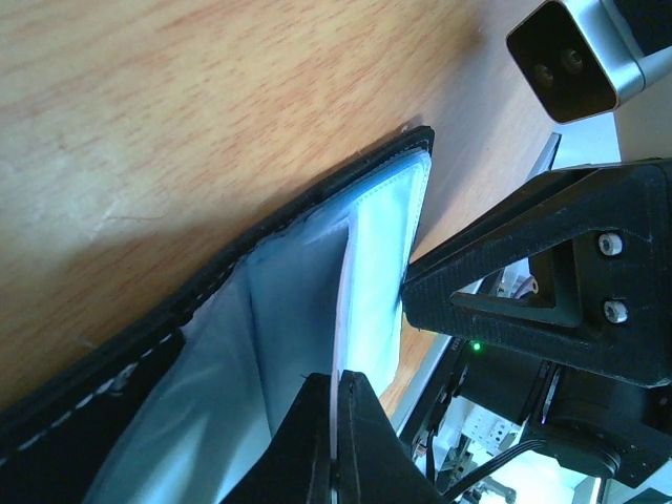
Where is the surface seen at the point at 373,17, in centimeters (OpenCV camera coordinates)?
(0.9, -5.0, 8.8)

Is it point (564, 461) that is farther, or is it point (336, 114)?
point (564, 461)

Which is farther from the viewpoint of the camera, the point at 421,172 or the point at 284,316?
the point at 421,172

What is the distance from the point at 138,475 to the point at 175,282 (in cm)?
3.3

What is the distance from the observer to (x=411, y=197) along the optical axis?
0.381ft

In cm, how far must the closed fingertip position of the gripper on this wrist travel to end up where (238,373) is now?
2.4

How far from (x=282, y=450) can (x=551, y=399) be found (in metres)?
0.311

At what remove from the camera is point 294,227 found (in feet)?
0.280

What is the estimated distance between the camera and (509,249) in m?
0.127

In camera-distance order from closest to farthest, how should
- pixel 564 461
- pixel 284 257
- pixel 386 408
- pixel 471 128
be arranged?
pixel 284 257, pixel 471 128, pixel 386 408, pixel 564 461

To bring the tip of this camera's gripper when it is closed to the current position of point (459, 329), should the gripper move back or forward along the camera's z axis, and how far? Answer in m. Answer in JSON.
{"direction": "forward", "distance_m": 0.041}

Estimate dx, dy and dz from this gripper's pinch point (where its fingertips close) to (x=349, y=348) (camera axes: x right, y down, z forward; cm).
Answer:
(0.4, -0.6, 1.9)

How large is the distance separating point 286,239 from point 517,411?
305 mm

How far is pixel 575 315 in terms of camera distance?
0.471 ft

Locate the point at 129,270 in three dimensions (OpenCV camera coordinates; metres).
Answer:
(-0.030, 0.003, 0.060)

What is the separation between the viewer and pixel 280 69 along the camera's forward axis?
0.231 ft

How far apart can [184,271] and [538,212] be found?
0.106 metres

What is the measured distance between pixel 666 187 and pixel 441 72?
71 mm

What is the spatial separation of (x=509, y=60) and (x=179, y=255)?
0.627 feet

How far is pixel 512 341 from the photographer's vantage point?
133 millimetres

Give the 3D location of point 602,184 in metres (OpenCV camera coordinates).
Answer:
(0.078, -0.019, 0.117)

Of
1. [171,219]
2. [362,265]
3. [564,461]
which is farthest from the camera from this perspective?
[564,461]

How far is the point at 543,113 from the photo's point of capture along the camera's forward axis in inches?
13.39

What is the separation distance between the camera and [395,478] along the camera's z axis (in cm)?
5.4

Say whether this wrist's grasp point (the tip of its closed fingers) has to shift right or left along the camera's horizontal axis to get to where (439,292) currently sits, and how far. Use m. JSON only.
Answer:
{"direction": "right", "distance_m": 0.034}

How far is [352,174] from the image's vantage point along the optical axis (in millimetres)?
99

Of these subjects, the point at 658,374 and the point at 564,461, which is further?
the point at 564,461
